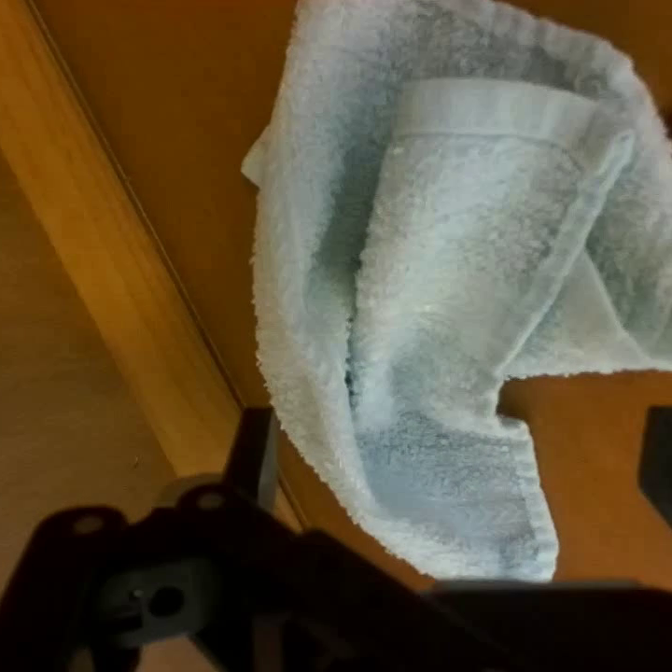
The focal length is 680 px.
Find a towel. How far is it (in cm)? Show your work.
Location: (469, 252)
Edge pixels: (302, 456), (606, 42)
Apparent span = √((606 − 302)² + (456 − 42)²) = 514 px
True span ≈ 14.3 cm
Distance = focal length × true span ÷ apparent span = 680 × 14.3 ÷ 514 = 18.9 cm
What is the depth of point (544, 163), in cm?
16.9
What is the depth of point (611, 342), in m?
0.181
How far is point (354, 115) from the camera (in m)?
0.191
